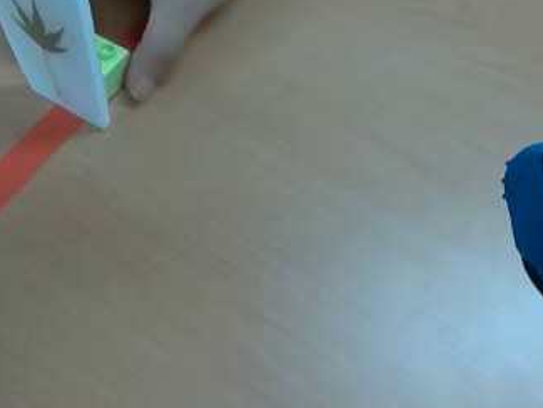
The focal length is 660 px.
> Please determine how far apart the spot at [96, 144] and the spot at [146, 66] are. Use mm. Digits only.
49
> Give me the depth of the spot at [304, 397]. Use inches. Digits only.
11.6
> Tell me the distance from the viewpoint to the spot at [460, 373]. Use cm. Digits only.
30.1
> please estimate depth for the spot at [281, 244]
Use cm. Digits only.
32.6
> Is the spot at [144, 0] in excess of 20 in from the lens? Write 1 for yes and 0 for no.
0
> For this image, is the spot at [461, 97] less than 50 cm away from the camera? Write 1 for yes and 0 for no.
1
